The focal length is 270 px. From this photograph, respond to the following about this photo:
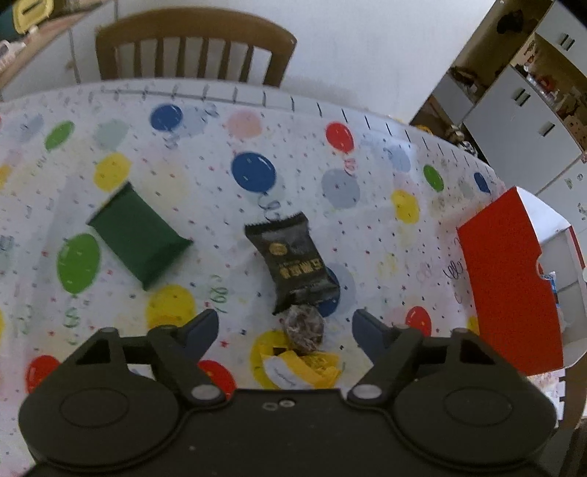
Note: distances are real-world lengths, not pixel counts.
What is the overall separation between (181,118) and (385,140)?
0.27 metres

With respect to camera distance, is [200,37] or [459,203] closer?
[459,203]

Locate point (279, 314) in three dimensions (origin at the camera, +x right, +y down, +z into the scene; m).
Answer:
(-0.007, 0.050, 0.207)

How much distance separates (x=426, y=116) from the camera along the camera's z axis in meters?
2.10

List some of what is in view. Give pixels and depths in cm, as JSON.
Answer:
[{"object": "round candy", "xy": [305, 327], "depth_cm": 17.6}]

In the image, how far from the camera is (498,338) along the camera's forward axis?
22.8cm

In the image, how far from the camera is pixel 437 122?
6.934ft

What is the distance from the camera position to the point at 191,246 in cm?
21.0

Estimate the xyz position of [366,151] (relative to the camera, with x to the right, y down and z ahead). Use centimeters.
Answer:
(10.0, -12.6, 32.4)

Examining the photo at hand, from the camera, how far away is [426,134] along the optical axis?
404 mm

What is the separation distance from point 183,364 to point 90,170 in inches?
9.49

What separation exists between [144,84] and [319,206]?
0.909 feet

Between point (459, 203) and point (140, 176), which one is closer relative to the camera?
point (140, 176)

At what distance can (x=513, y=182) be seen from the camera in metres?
1.50

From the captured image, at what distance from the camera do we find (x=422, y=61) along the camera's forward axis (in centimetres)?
80.7

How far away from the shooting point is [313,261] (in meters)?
0.21

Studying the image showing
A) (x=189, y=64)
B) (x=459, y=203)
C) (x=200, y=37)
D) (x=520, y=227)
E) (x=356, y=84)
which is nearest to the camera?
(x=520, y=227)

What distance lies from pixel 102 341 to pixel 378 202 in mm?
281
